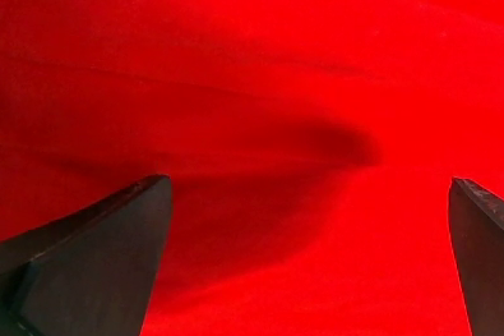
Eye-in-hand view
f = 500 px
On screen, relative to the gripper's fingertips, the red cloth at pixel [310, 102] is higher.
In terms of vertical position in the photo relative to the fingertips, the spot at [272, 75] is further up.
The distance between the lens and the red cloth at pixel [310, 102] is 156 millimetres.
